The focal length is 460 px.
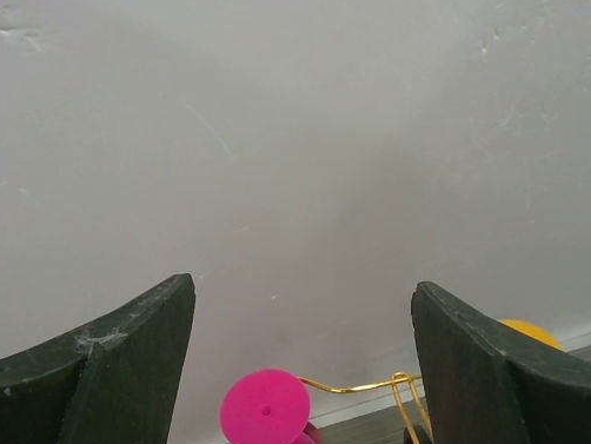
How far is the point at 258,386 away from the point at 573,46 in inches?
17.31

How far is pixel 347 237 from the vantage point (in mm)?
513

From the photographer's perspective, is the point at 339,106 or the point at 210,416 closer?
the point at 339,106

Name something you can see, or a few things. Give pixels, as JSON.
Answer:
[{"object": "pink glass", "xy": [266, 411]}]

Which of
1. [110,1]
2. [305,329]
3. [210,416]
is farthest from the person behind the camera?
[210,416]

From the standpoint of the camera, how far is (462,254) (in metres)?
0.556

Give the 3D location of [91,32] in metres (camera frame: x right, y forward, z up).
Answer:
(-0.161, 0.368, 0.149)

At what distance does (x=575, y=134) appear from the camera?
1.616 ft

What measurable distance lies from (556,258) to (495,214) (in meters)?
0.132

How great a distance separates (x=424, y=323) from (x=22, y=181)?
1.338 feet

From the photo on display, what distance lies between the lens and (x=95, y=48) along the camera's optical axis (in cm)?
37.5

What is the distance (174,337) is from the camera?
12.8cm

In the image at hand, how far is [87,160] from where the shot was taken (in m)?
0.419

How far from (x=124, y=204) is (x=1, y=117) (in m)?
0.121

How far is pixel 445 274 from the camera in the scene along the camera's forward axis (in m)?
0.568

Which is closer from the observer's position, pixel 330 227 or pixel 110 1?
pixel 110 1

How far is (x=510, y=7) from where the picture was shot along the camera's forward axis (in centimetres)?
41.1

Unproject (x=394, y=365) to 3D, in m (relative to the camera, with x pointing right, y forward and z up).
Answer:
(0.141, 0.642, -0.203)
